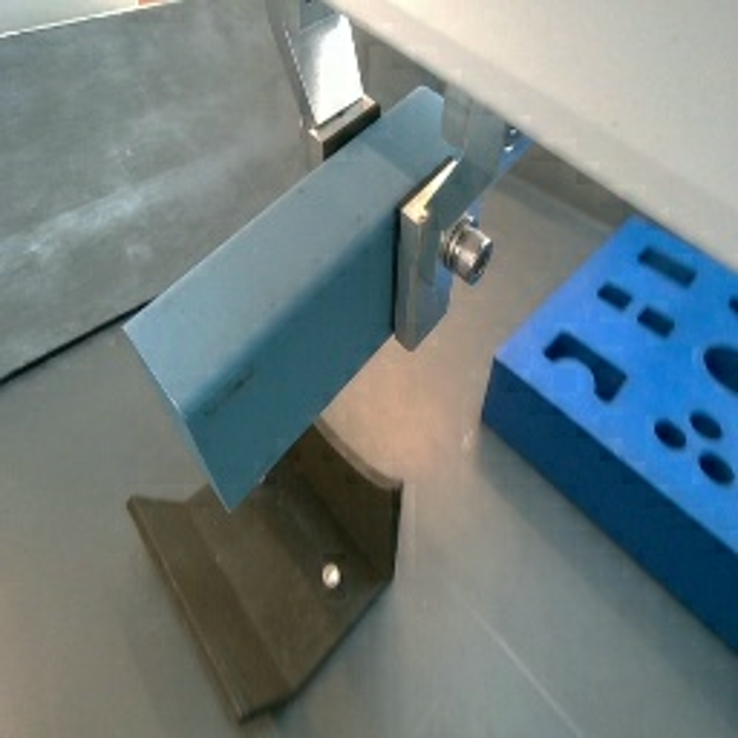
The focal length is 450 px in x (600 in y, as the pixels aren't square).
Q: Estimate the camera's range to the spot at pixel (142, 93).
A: About 433 mm
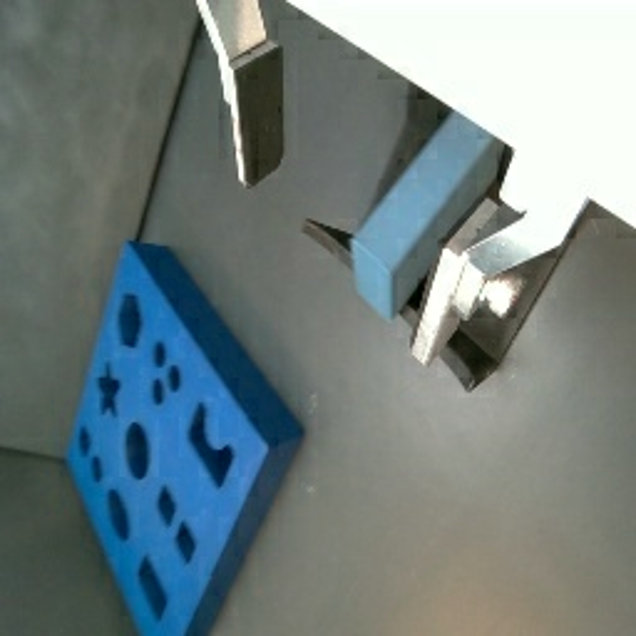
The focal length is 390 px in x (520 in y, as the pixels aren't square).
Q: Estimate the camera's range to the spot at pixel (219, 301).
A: About 387 mm
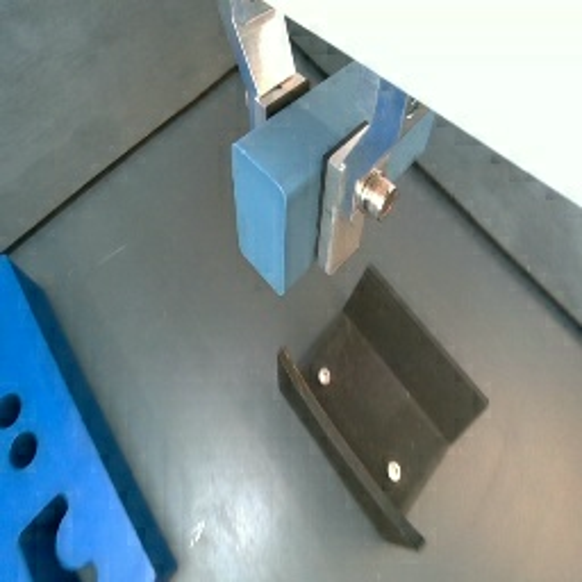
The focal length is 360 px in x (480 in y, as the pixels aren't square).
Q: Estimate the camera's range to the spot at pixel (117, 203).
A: About 364 mm
